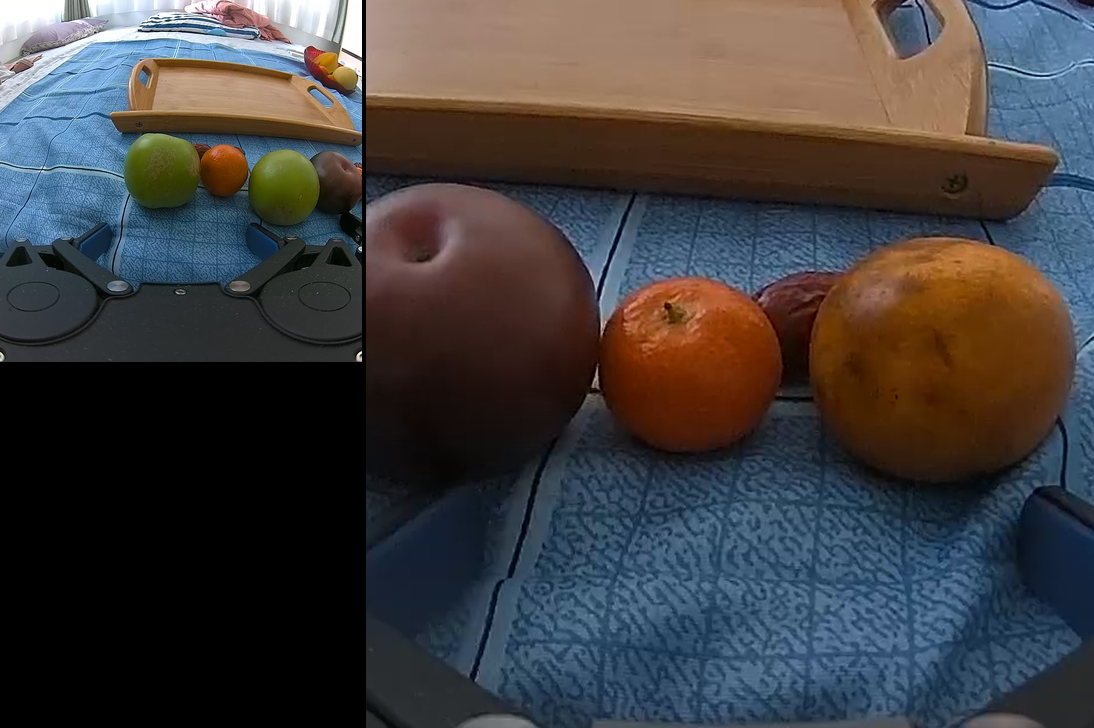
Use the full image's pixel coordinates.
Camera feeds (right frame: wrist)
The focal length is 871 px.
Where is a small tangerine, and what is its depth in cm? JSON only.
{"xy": [689, 362], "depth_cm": 16.0}
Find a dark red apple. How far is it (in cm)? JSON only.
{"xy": [439, 331], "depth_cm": 13.9}
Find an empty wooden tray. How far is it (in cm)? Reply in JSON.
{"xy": [532, 29], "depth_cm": 34.6}
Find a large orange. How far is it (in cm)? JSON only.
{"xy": [944, 356], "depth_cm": 14.7}
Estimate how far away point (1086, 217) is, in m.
0.26
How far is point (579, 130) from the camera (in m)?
0.24
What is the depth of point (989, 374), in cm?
14.7
